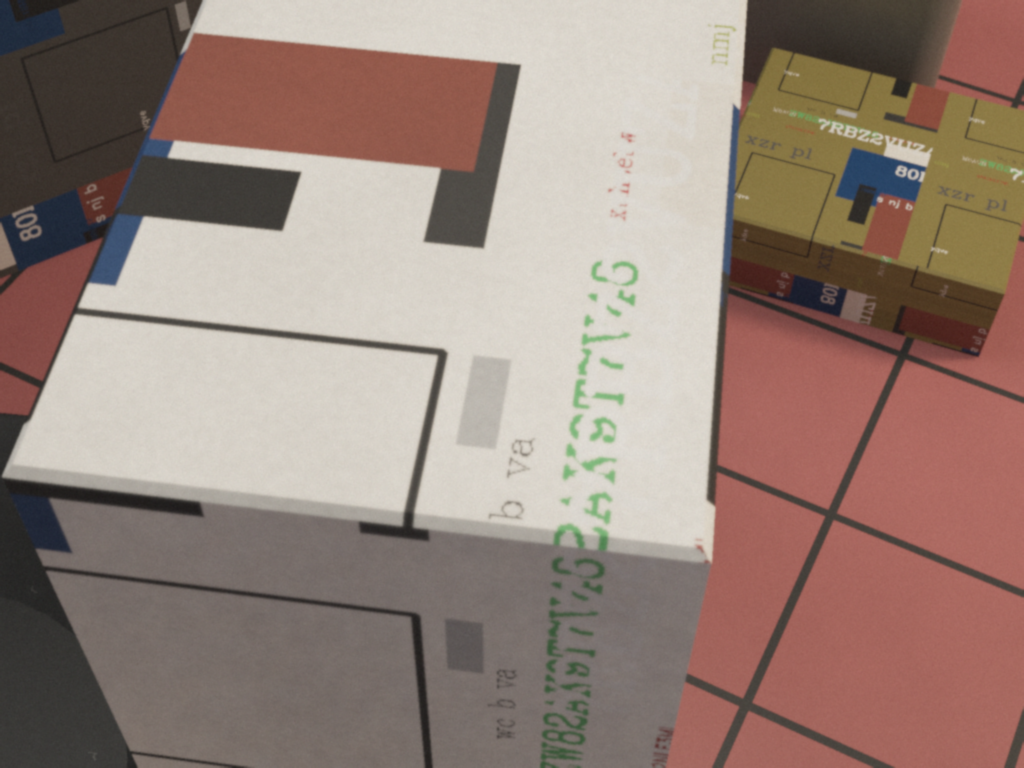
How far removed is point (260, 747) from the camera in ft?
0.493

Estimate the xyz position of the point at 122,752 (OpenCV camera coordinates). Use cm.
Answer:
(-8.5, 8.0, 32.2)

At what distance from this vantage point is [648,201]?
133 millimetres

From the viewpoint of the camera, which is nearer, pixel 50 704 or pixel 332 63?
pixel 332 63

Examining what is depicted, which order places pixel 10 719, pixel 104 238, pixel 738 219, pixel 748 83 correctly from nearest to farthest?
1. pixel 104 238
2. pixel 10 719
3. pixel 738 219
4. pixel 748 83

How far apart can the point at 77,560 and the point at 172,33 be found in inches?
11.23

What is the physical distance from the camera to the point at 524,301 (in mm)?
126

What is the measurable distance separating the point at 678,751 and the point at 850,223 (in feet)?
0.486

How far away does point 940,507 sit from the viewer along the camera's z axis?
36.7cm

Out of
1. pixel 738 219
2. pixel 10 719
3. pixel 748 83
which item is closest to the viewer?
pixel 10 719

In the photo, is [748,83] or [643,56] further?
[748,83]

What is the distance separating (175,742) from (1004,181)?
1.026 ft

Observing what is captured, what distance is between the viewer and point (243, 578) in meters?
0.123

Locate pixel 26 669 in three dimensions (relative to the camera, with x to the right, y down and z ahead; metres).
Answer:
(-0.110, 0.065, 0.334)

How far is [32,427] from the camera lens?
11.7cm

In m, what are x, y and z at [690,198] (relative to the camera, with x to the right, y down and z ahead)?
(0.016, -0.017, 0.134)

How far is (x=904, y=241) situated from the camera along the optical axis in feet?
1.265

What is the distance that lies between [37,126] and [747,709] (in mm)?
230

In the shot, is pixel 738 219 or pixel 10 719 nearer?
pixel 10 719

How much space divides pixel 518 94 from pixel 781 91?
29.5 centimetres

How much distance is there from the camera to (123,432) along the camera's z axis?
0.384 ft

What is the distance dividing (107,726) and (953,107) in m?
0.279

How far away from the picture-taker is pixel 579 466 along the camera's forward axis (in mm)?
115
